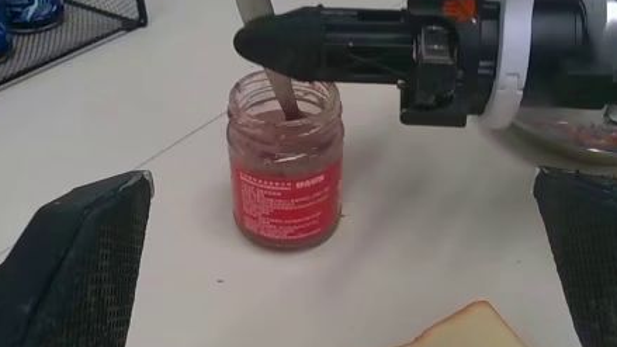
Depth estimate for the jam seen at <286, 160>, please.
~24.5 cm

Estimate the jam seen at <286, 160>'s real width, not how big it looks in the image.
~5.3 cm

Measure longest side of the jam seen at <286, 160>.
~8.7 cm

